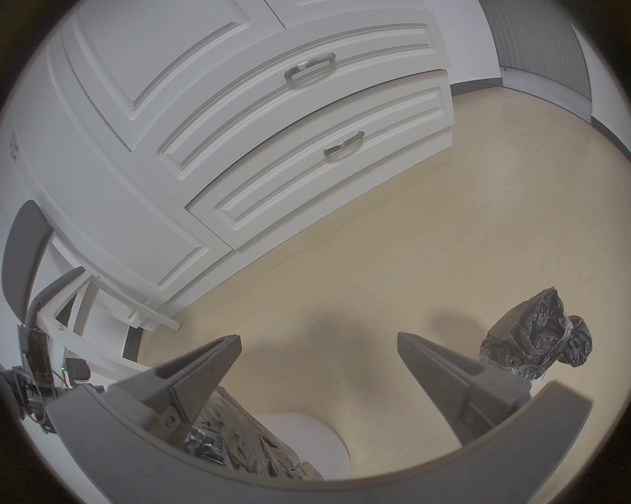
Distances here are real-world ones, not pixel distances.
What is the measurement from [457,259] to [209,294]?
28.58 inches

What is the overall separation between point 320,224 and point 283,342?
0.33 meters

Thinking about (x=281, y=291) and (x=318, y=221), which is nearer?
(x=281, y=291)

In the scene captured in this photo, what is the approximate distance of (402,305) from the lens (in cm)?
26.5

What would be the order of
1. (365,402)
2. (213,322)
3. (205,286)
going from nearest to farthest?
1. (365,402)
2. (213,322)
3. (205,286)

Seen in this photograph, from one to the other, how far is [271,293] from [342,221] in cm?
26.7

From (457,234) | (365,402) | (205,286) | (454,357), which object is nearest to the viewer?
(454,357)

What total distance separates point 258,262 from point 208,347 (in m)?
0.47

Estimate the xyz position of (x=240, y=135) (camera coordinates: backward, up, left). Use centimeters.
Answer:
(-28.2, 23.5, 14.9)

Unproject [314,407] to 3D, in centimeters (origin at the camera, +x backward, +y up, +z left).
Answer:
(-22.3, -26.1, 0.2)

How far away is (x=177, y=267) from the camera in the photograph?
44.7 cm

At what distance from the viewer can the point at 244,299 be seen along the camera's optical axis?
1.486ft

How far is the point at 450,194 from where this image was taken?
0.34 metres

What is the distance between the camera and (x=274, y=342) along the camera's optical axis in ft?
1.09

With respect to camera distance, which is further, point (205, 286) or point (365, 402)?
point (205, 286)

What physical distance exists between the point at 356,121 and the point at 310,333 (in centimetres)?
47.1

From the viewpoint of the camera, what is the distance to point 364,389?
0.21 m

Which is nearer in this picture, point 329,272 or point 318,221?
point 329,272

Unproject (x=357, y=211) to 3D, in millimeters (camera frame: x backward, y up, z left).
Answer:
(-449, 110, -115)

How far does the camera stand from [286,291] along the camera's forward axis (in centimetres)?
40.1

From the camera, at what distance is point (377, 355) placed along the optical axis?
0.778ft

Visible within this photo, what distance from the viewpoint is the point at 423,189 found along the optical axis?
387 millimetres

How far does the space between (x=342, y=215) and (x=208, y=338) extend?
0.54 meters
